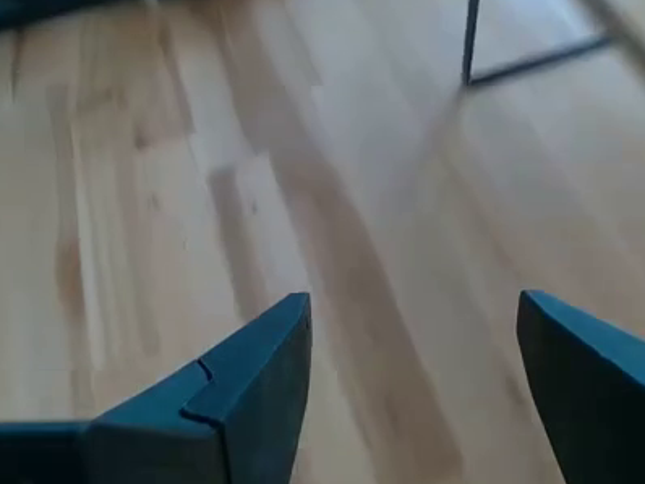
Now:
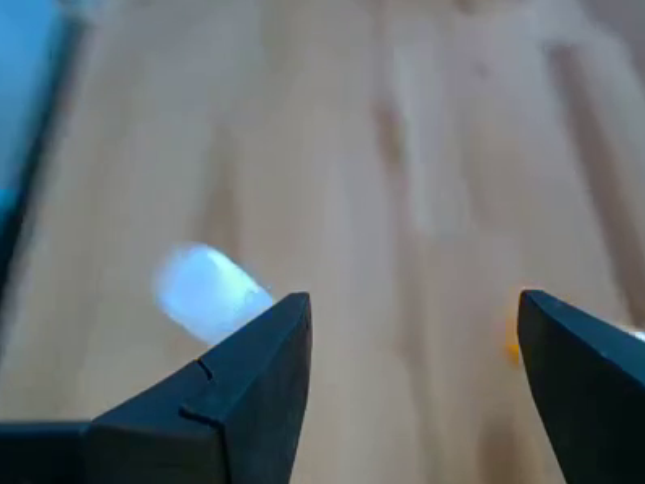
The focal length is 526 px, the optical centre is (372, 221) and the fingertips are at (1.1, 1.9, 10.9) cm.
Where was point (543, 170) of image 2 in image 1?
[202, 290]
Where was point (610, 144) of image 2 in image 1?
[257, 257]
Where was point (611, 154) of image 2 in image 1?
[257, 266]
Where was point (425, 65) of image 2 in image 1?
[102, 200]
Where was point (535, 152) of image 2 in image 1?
[196, 274]
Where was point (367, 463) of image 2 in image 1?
out of view
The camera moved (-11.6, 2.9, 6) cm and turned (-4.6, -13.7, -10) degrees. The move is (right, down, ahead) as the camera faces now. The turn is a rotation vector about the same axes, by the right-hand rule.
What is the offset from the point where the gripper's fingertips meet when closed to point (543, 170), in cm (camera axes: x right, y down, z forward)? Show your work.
Same point in image 1: (202, 290)
Lens distortion: small
With the camera's turn undone = (202, 290) rotated by (4.6, 13.7, 10) degrees = (328, 227)
Disparity in x = 328 - 543 = -215 px
Pixels from centre = 328 - 372 = -44 px
Depth = (focal length × move right - pixels from centre × move ahead) / disparity = (526 × (-11.6) - (-44) × 6) / (-215) = (-6101.6 - (-264)) / (-215) = -5837.6 / (-215) = 27.2 cm
Right of the camera = (x - centre x) × depth / focal length = (543 - 372) × 27.2 / 526 = 8.8 cm
Down from the camera = (y - centre y) × depth / focal length = (170 - 221) × 27.2 / 526 = -2.6 cm
From the fingertips = (right, down, depth) - fingertips = (8.8, -2.6, 27.2) - (1.1, 1.9, 10.9) = (7.7, -4.5, 16.3) cm
Would the fingertips close on that exact spot? no
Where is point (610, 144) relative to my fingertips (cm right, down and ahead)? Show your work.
Same point in image 1: (257, 257)
Lens distortion: small
With the camera's turn undone = (257, 257) rotated by (4.6, 13.7, 10) degrees = (383, 205)
Disparity in x = 383 - 610 = -227 px
Pixels from centre = 383 - 372 = 11 px
Depth = (focal length × move right - pixels from centre × move ahead) / disparity = (526 × (-11.6) - 11 × 6) / (-227) = (-6101.6 - 66) / (-227) = -6167.6 / (-227) = 27.2 cm
Right of the camera = (x - centre x) × depth / focal length = (610 - 372) × 27.2 / 526 = 12.3 cm
Down from the camera = (y - centre y) × depth / focal length = (144 - 221) × 27.2 / 526 = -4.0 cm
From the fingertips = (right, down, depth) - fingertips = (12.3, -4.0, 27.2) - (1.1, 1.9, 10.9) = (11.2, -5.9, 16.3) cm
Would the fingertips close on that exact spot? no
